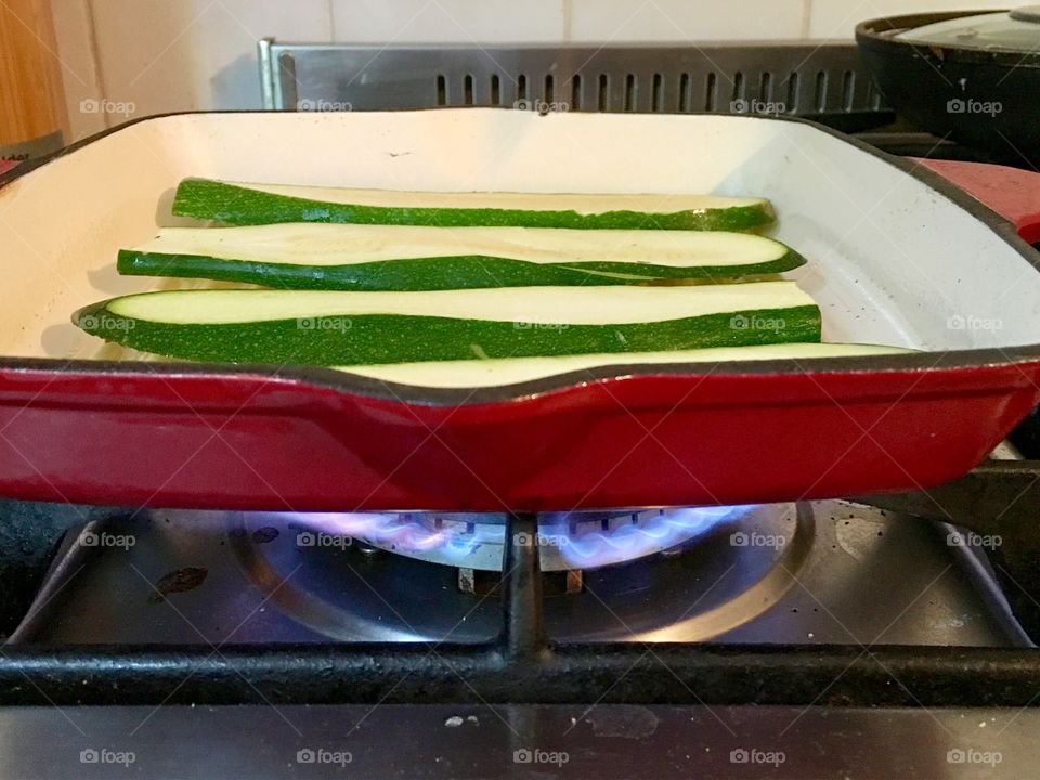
**Question:** distance camera the gas burner at (458,547)
I need it in cm.
**Answer:** 37.2

**Question:** How long is the zucchini slice at (452,320), as best you can tell, in cm?
**Answer:** 20.3

**Question:** distance from camera to the zucchini slice at (452,320), in cm?
**Answer:** 40.1

**Question:** Estimate the actual length of the gas burner at (458,547). I need it in cm.
**Answer:** 14.2

